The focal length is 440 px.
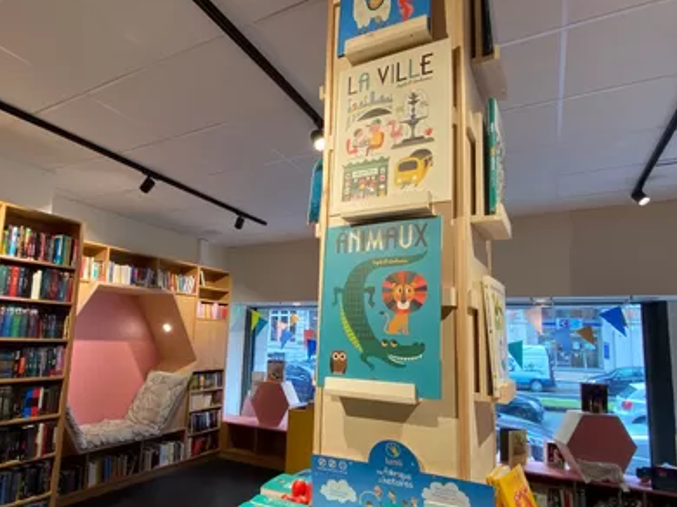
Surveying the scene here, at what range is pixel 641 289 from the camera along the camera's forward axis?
157 inches

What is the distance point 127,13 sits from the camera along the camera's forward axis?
197cm

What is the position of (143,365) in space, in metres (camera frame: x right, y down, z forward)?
(-2.37, 1.37, 5.14)

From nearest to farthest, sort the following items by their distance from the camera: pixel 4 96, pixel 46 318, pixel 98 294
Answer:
pixel 4 96 < pixel 46 318 < pixel 98 294

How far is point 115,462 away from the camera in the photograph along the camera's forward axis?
168 inches

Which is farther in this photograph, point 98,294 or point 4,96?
point 98,294

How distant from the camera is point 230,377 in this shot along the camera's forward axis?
6230mm

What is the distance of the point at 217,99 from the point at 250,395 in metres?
4.27

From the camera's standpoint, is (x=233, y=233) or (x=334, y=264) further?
(x=233, y=233)

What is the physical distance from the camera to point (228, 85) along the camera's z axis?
97.5 inches

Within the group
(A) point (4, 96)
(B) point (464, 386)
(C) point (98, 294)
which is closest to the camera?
(B) point (464, 386)

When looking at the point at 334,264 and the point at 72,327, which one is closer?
the point at 334,264

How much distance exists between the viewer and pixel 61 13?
6.47ft

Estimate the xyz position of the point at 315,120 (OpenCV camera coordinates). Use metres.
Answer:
(-0.16, -0.83, 2.84)

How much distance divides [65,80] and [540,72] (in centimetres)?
254

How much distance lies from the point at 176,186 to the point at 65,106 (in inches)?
52.6

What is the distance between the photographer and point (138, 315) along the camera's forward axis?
5.19m

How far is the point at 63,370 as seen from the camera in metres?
3.33

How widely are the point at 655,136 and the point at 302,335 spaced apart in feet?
15.1

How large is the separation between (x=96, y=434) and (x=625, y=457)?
4.75 metres

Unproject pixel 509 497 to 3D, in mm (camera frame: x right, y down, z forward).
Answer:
(481, 694, 1209)

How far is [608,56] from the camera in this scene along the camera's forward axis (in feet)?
7.12

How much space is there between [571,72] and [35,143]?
11.6 ft
